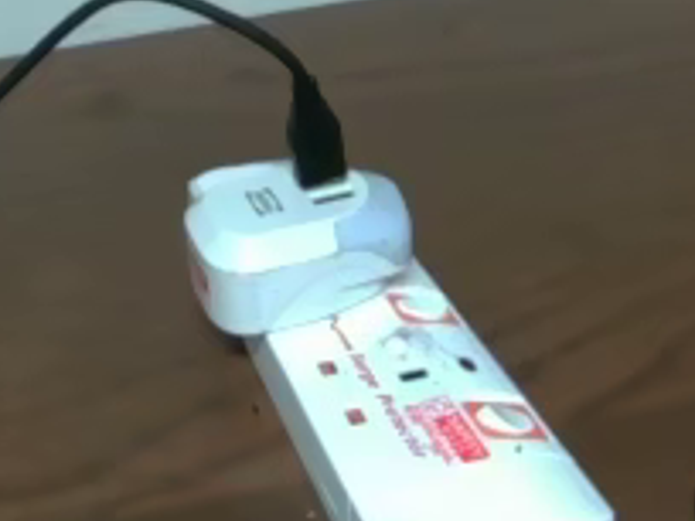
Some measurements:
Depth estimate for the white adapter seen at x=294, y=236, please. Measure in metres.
~0.338 m

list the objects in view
white USB charger, black cable, white power strip, brown surface

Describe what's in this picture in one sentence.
A white USB charger with a black cable plugged into it sits on the end of a white surge protector power strip on a dark brown wood-look surface.

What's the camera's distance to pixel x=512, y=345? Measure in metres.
~0.387 m

